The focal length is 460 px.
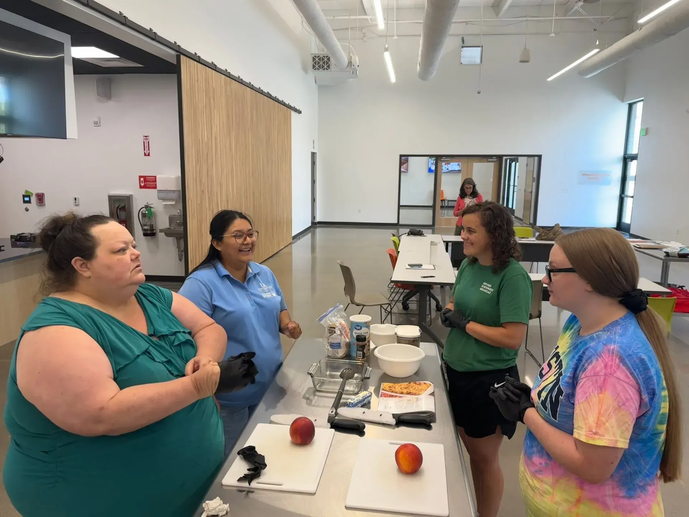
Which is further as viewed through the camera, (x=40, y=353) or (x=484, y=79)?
(x=484, y=79)

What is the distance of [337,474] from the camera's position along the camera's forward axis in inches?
52.3

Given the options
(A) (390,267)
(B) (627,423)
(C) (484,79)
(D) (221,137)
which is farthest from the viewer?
(C) (484,79)

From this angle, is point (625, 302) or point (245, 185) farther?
point (245, 185)

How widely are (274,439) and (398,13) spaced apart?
13.0m

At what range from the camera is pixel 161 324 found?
143cm

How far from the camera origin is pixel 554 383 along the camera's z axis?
4.08ft

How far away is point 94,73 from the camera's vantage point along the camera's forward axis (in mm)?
6230

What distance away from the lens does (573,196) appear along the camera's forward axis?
12.6 metres

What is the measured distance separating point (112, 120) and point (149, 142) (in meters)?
0.60

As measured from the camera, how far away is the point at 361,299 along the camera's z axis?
485cm

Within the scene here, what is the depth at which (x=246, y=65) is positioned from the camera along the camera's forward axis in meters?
7.45

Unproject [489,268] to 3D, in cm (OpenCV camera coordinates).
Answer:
(65, 4, 205)

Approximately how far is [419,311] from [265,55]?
6327 mm

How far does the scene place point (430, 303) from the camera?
5.24 metres

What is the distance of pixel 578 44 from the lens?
1207cm

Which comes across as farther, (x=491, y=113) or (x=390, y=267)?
(x=491, y=113)

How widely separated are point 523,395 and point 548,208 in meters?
12.6

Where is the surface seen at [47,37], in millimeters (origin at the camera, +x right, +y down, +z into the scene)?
(-2614, -1947, 4027)

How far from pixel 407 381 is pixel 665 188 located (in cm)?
1057

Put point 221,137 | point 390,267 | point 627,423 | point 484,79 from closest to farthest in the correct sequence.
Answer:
point 627,423 < point 221,137 < point 390,267 < point 484,79

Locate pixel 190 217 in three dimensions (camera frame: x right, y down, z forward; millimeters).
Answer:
(-1840, -489, 5449)

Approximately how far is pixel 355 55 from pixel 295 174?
3.33 meters
